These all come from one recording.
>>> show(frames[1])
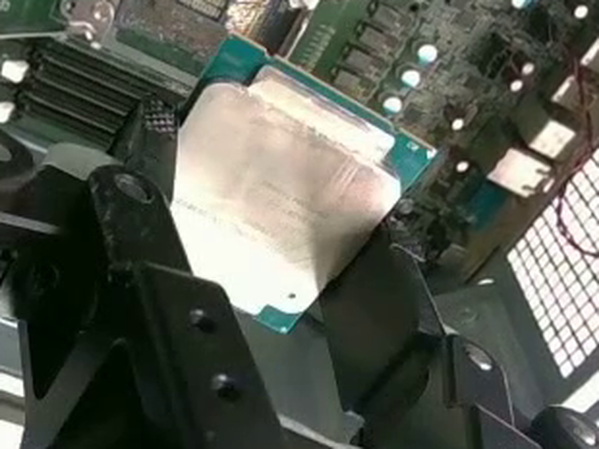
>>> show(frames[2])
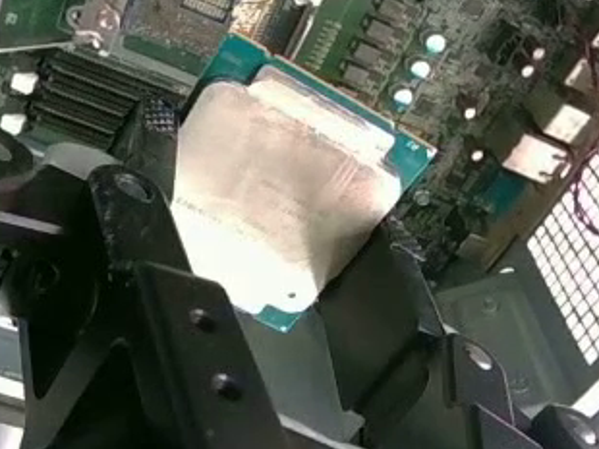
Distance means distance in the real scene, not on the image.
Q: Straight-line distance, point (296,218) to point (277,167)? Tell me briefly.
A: Somewhere around 10 millimetres.
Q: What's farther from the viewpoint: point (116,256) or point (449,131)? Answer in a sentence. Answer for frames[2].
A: Point (449,131) is farther.
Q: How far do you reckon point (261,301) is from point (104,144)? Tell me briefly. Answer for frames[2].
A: Approximately 213 millimetres.
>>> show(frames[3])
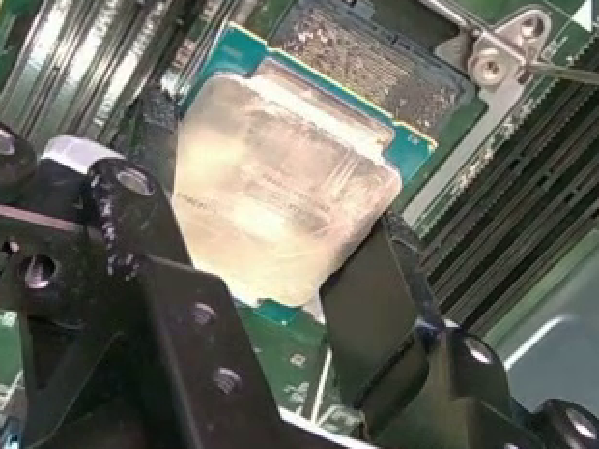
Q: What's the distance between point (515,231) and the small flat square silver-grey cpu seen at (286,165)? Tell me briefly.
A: ~105 millimetres
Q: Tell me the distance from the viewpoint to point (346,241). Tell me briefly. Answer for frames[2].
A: Depth: 148 millimetres.
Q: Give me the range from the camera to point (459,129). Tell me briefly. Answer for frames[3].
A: Approximately 206 millimetres.
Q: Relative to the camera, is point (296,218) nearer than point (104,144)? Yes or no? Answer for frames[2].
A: yes
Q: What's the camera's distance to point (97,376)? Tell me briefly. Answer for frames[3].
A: 91 millimetres or so.
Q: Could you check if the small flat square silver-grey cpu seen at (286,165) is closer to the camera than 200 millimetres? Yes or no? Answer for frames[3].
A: yes
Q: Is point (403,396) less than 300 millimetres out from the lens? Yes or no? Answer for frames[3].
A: yes
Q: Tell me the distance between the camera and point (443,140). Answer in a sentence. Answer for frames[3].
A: That's 207 millimetres.
